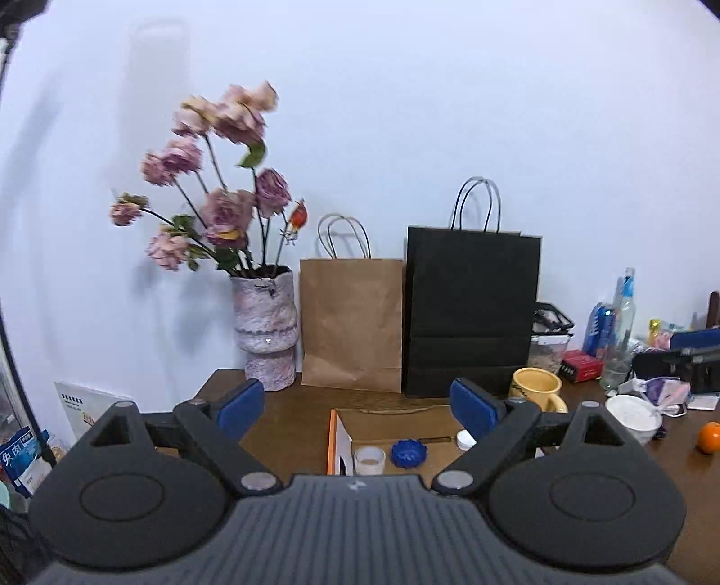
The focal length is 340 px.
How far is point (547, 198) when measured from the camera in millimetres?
644

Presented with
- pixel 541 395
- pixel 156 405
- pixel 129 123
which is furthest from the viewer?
pixel 156 405

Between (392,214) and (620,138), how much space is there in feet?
2.115

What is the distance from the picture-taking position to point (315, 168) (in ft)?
2.115

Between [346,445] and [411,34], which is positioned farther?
[411,34]

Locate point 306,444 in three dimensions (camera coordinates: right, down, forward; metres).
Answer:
(-0.085, 0.234, 0.510)

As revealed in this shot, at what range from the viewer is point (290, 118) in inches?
24.19

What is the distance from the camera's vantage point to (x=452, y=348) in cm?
62.5

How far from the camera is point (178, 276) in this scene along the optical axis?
0.717 m

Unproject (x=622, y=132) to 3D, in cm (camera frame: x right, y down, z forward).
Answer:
(67.3, -42.9, 57.7)

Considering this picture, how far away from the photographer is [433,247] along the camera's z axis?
0.583 metres

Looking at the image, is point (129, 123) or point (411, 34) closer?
point (411, 34)

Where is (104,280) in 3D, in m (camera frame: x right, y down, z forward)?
(-0.691, -0.055, 0.721)

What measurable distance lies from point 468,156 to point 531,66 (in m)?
0.299

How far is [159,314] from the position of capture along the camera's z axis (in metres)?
0.744

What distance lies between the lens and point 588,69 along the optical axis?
53.7cm

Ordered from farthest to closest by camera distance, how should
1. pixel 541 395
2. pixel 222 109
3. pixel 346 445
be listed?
pixel 541 395 > pixel 346 445 > pixel 222 109

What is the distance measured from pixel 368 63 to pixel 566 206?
1.772 feet

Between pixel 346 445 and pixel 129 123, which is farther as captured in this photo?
pixel 129 123

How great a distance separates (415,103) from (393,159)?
135 mm

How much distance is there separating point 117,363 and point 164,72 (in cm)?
80.8

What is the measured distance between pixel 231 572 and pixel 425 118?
724 millimetres

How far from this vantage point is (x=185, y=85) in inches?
23.05
